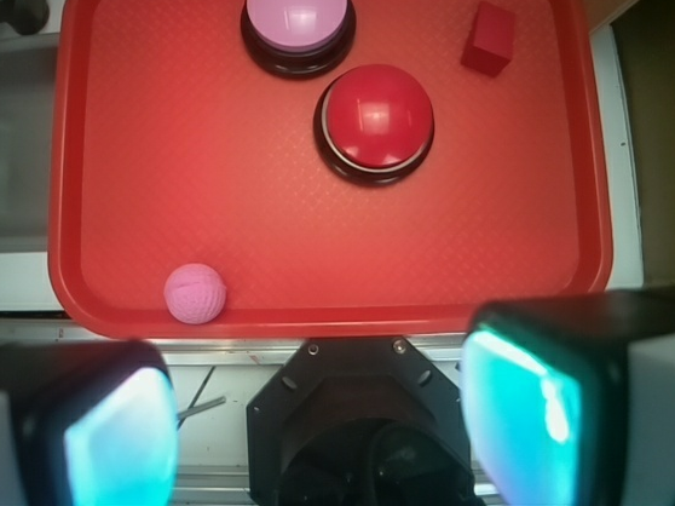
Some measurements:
Teleop here, how wide is the small pink dimpled ball at pixel 195,292 so I can set the jaws?
A: 7.2 centimeters B: 4.1 centimeters C: 1.3 centimeters D: 2.3 centimeters
B
Figure out whether the small pink dimpled ball at pixel 195,292 or the red plastic tray at pixel 173,143 is nearer the camera.
A: the small pink dimpled ball B: the red plastic tray
A
camera to the pale pink domed button at pixel 298,4 distance pls
A: 16.3 centimeters B: 28.6 centimeters
B
